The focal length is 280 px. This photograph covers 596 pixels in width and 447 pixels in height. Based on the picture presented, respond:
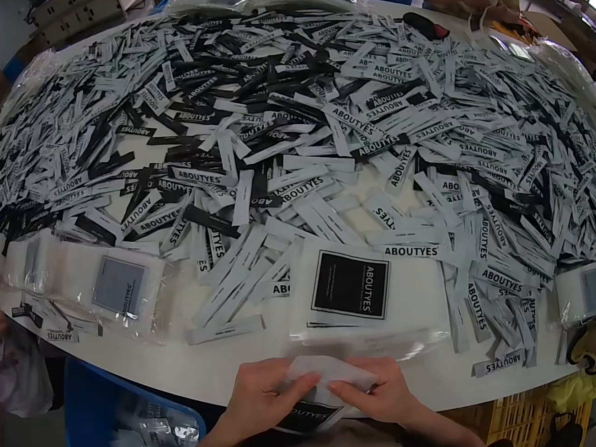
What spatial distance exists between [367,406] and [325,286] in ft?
0.567

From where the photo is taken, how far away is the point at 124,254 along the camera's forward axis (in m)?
0.404

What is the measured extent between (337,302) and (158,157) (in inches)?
17.17

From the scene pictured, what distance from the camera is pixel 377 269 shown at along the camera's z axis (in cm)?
39.1

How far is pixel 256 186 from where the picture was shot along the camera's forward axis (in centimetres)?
44.4

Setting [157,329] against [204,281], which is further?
[204,281]

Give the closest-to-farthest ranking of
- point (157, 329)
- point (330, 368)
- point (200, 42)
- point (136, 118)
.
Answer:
point (330, 368), point (157, 329), point (136, 118), point (200, 42)

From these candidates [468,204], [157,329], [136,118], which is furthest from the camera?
[136,118]

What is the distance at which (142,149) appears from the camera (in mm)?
523

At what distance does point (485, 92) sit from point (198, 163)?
2.070 feet

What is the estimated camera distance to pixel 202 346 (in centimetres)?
37.9

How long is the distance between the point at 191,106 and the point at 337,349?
55.7cm

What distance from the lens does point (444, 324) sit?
1.185 feet

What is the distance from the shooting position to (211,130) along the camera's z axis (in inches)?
20.39

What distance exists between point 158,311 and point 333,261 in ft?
0.900

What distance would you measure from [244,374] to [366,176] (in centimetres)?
37.1

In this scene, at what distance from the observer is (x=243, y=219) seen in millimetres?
407

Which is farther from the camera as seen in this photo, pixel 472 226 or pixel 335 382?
pixel 472 226

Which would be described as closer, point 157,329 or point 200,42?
point 157,329

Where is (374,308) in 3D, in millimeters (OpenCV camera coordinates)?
(107, 119, 370)

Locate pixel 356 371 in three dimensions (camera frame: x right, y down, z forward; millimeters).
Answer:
(60, 155, 258)

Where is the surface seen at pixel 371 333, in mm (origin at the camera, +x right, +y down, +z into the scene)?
(101, 152, 359)

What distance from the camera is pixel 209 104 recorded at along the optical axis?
554mm
